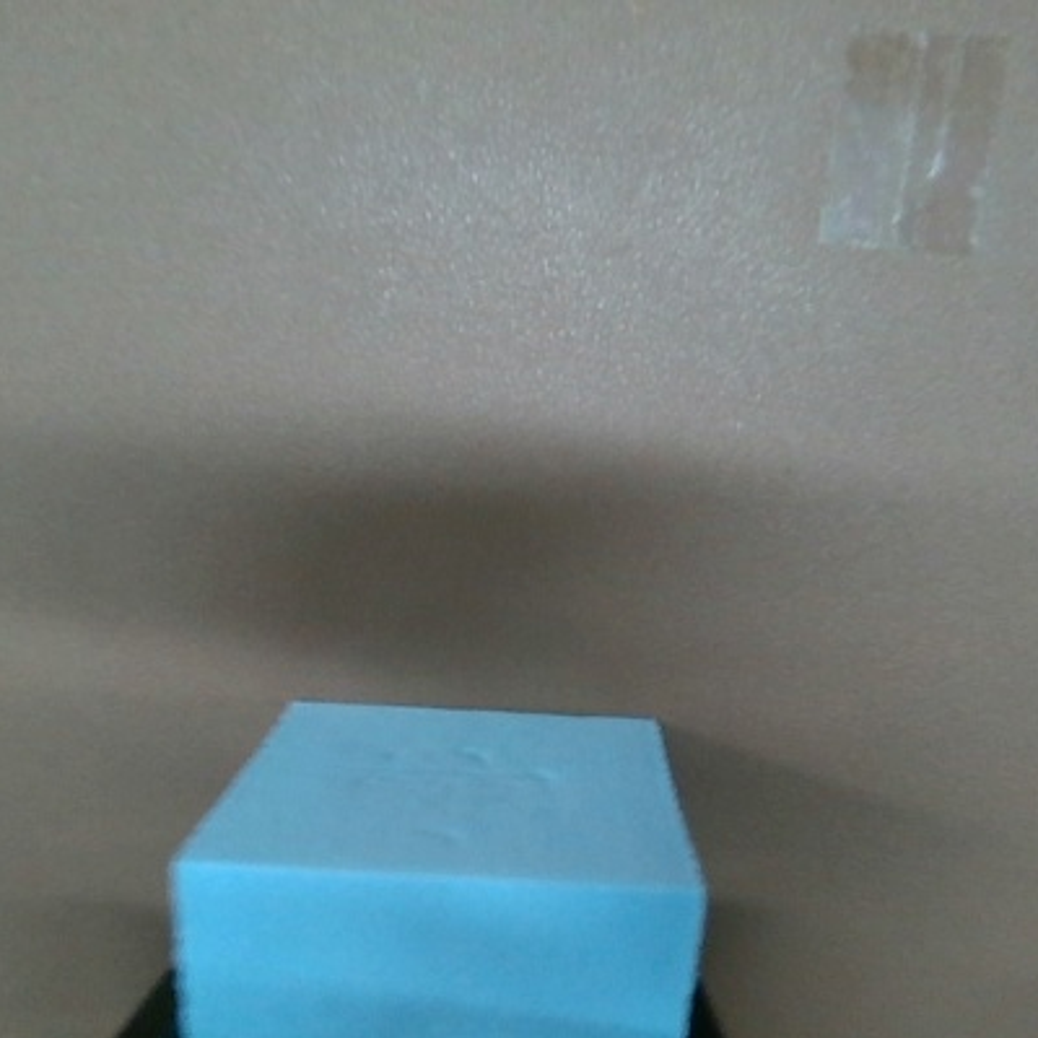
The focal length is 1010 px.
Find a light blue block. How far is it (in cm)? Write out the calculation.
Location: (439, 906)
Opposite edges: (180, 974), (694, 974)
Size in the image = 694 - 180 = 514 px
True size: about 5.9 cm
Depth = focal length * true size / size in the image = 1010 * 5.9 / 514 = 11.6 cm
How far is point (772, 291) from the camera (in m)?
0.145
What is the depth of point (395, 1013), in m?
0.114
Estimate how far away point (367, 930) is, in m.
0.112
